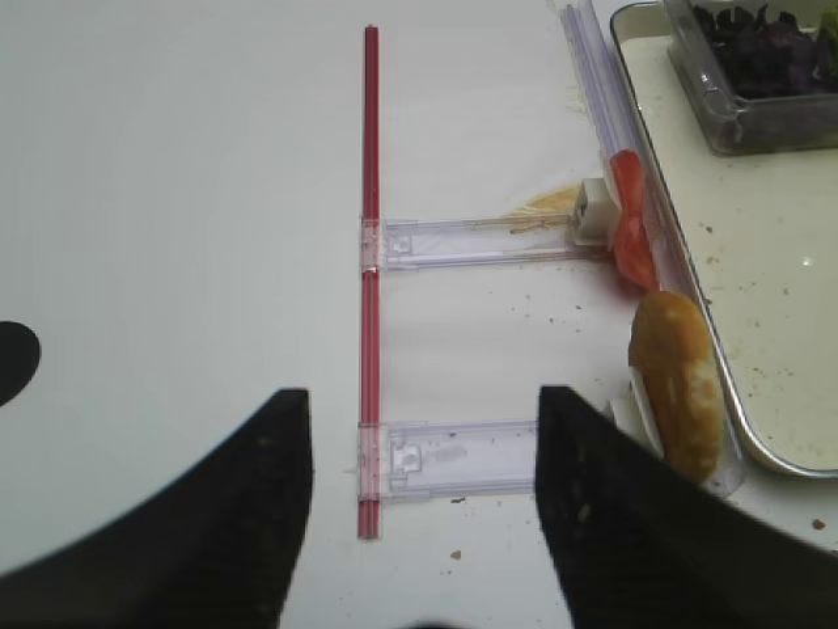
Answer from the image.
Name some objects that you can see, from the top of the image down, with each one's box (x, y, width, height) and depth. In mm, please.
clear plastic container: [664, 0, 174, 155]; 419 mm
metal tray: [610, 3, 228, 475]; 503 mm
red rod: [357, 25, 24, 514]; 320 mm
red pepper: [610, 149, 50, 143]; 364 mm
clear plastic strip: [365, 215, 243, 56]; 411 mm
bread roll: [628, 292, 97, 192]; 271 mm
black round object: [0, 321, 41, 85]; 381 mm
clear plastic strip: [360, 421, 177, 81]; 333 mm

